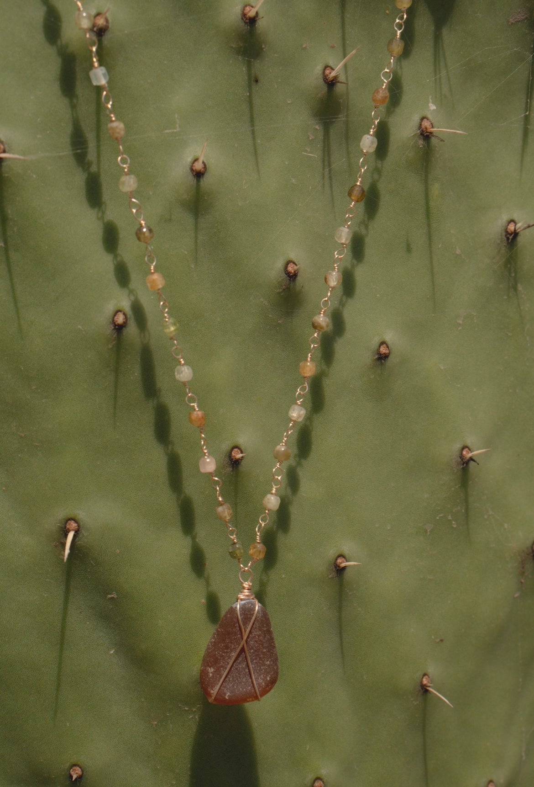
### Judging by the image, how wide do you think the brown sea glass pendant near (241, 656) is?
18 mm.

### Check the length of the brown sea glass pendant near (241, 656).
27 mm.

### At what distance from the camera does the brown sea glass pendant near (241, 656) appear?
255 mm.

